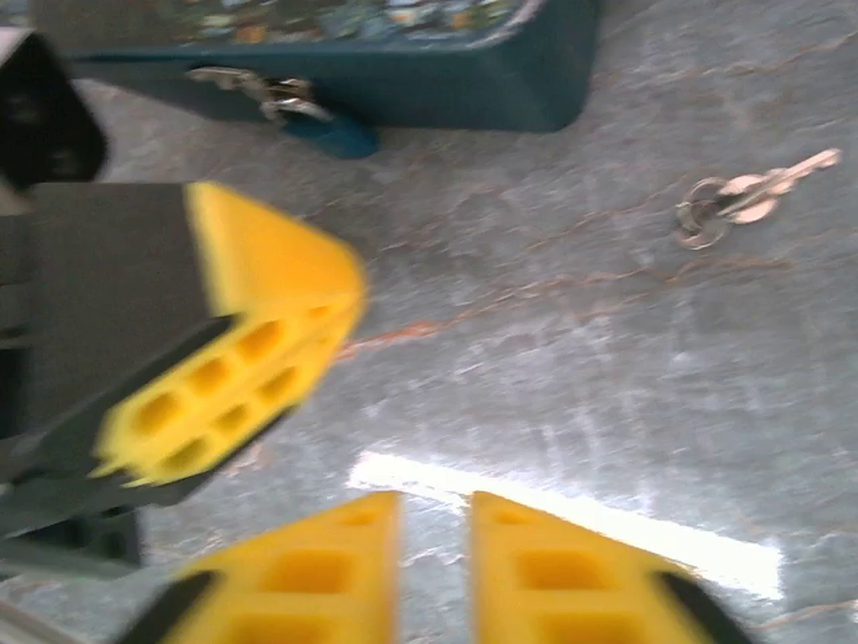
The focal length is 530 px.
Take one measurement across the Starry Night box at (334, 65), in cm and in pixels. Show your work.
Real size ≈ 15.1 cm
Edges: (71, 65), (591, 65)
Apparent size = 591 − 71 = 520 px
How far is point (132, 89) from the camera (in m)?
0.173
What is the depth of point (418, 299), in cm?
19.2
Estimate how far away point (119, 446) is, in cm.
9.3
